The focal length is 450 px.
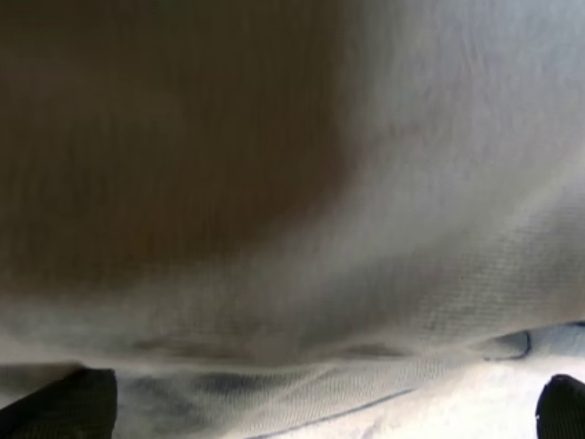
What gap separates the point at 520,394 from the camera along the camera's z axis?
0.13 metres

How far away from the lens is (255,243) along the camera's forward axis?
0.259 feet

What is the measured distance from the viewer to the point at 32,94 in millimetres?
65

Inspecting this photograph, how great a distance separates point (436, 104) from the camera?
0.07 metres

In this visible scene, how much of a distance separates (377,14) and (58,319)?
7.2 cm

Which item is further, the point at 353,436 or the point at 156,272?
the point at 353,436

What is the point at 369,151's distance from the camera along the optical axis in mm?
70

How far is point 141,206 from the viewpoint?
0.07 m

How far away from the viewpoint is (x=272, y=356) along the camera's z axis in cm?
9.5

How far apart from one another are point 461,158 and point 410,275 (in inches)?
1.05

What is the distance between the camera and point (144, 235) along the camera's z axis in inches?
2.99

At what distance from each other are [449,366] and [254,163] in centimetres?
8.4

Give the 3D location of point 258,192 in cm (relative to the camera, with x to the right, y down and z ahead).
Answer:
(-0.5, -0.4, 7.4)

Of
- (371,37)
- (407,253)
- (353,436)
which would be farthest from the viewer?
(353,436)

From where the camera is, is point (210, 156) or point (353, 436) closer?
point (210, 156)

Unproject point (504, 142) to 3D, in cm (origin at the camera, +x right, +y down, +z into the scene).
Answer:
(3.5, -1.3, 7.2)

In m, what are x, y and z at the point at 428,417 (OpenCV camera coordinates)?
(0.043, 0.062, 0.136)

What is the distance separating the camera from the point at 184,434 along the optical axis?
0.12 m

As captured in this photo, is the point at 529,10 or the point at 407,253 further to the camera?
the point at 407,253

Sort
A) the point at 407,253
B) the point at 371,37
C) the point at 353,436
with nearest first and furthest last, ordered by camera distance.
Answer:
the point at 371,37
the point at 407,253
the point at 353,436

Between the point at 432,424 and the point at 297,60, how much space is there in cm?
12.5

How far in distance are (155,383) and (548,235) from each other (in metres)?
0.10

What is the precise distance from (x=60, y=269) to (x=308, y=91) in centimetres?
4.9
